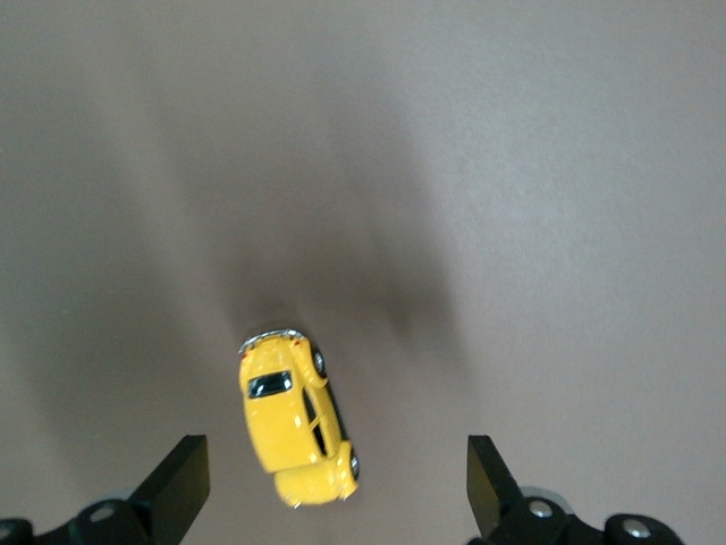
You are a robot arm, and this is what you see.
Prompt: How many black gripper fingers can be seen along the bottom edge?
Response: Two

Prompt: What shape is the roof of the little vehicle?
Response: Rounded and curved

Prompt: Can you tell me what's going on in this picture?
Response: A small yellow toy car sits on a plain grey surface, with two black gripper fingers reaching in from the bottom corners.

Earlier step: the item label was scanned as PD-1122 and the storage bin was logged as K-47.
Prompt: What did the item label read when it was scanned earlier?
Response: PD-1122

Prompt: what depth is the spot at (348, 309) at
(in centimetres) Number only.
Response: 25

